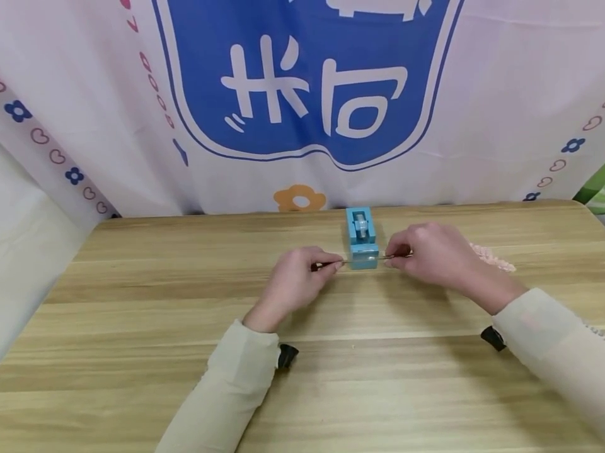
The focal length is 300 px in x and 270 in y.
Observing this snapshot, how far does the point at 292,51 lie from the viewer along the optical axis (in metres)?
0.40

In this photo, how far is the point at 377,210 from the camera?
0.62 meters

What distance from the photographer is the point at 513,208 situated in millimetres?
590

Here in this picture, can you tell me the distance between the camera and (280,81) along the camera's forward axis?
1.410 ft

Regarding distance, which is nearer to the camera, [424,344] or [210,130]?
[424,344]

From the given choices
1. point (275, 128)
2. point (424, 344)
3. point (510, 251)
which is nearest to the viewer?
point (424, 344)

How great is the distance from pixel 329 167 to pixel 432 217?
24.2 cm

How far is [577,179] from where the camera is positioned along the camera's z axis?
1.803 ft

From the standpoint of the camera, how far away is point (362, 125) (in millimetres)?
448

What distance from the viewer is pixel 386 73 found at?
1.274 feet

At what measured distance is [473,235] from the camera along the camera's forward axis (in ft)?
1.82

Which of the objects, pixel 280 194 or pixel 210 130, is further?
pixel 280 194

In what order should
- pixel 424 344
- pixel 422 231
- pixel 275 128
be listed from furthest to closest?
1. pixel 275 128
2. pixel 424 344
3. pixel 422 231

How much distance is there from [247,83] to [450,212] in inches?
18.01

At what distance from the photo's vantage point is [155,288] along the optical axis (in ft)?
1.72

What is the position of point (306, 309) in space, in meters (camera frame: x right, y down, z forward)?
(0.007, 0.144, 0.474)

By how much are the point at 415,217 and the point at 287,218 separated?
0.26 metres

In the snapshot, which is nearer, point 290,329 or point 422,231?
point 422,231

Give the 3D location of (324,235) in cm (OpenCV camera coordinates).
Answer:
(4.4, 2.0, 57.6)

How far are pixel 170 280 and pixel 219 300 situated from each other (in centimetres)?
10.0

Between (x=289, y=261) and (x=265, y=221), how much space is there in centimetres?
24.0

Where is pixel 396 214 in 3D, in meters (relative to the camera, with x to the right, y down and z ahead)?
(0.193, -0.028, 0.606)

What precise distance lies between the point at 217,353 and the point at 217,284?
197mm
